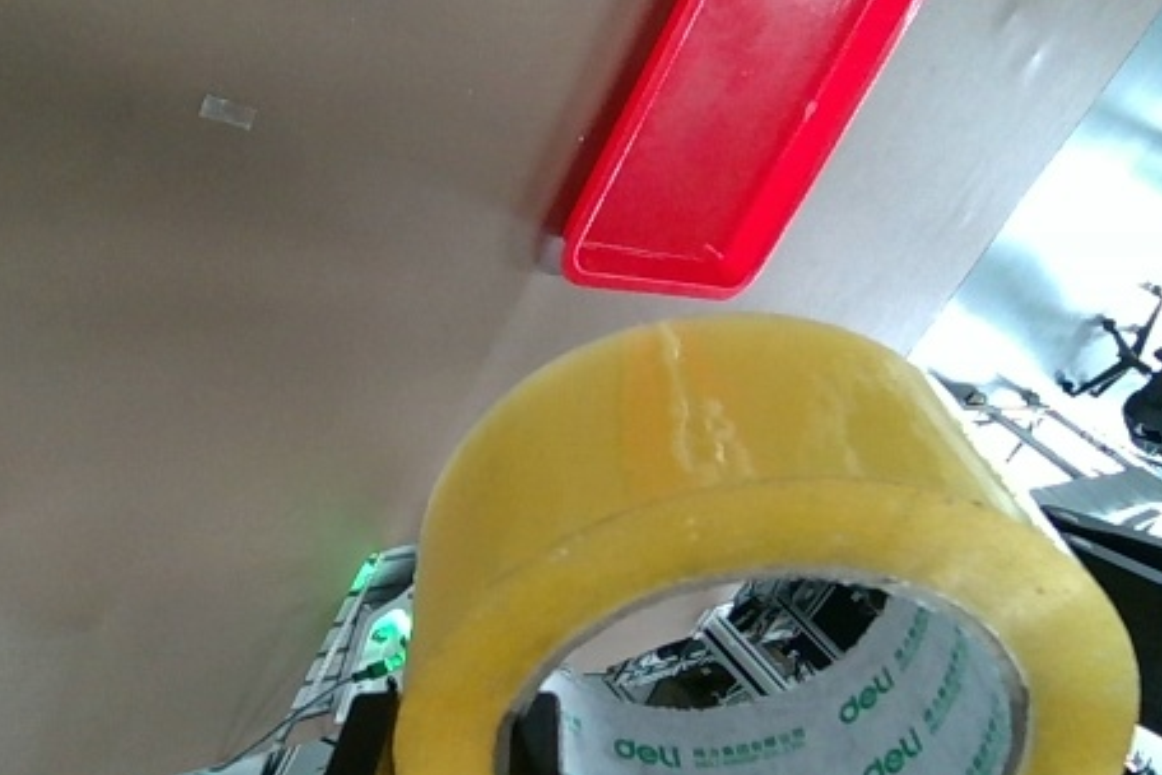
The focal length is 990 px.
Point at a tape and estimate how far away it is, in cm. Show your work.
Location: (681, 455)
Edges: (415, 618), (1118, 626)
Size in pixels = √((1118 - 415)² + (626 - 618)²) = 703 px
Real size ≈ 9.7 cm
Depth = focal length · real size / size in pixels = 990 · 9.7 / 703 = 13.7 cm
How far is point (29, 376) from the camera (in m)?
0.577
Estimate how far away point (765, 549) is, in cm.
12.3
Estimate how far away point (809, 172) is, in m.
0.900
